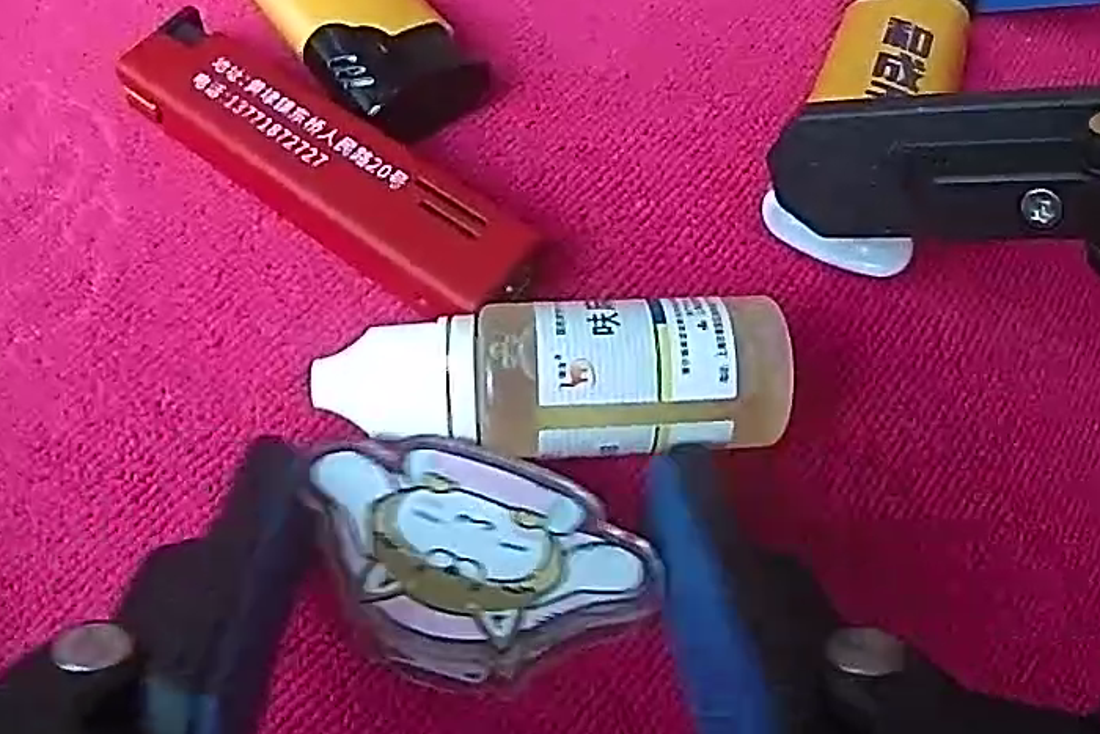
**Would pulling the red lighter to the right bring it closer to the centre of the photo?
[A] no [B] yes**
B

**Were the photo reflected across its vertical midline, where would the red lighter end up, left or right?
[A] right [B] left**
A

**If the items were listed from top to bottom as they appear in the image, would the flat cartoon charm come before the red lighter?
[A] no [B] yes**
A

